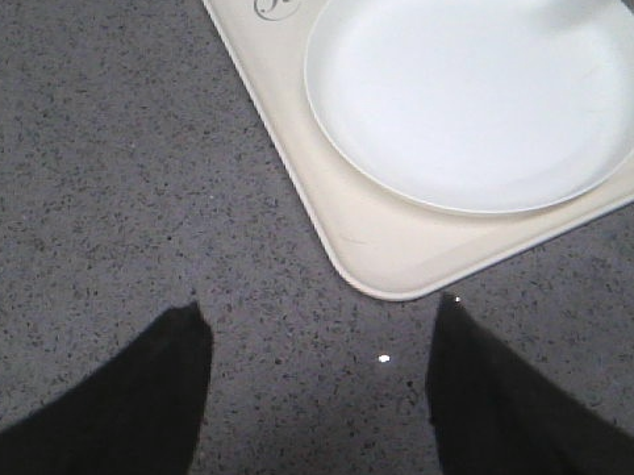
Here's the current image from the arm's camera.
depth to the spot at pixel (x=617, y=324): 11.6 in.
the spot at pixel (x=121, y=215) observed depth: 13.2 in.
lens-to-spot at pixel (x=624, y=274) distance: 12.0 in.
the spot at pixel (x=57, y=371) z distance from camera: 11.9 in.
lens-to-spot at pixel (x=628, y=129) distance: 12.9 in.
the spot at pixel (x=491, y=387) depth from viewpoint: 3.7 in.
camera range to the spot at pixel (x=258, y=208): 13.1 in.
